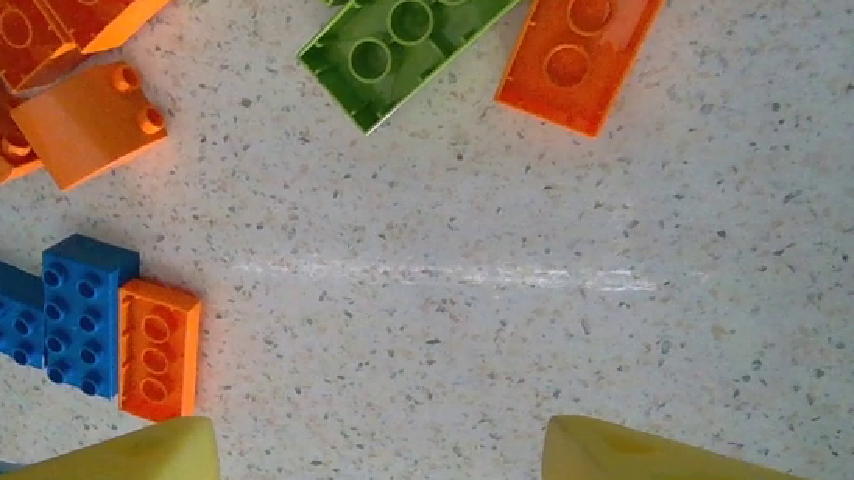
**Which side should I shove the orange brick @ (x=161, y=318) from, right or left, so it slides out of the frame across the closer side edge?**
right

**To centre the orange brick @ (x=161, y=318) in view, should the wrist camera pan left or right?**
left

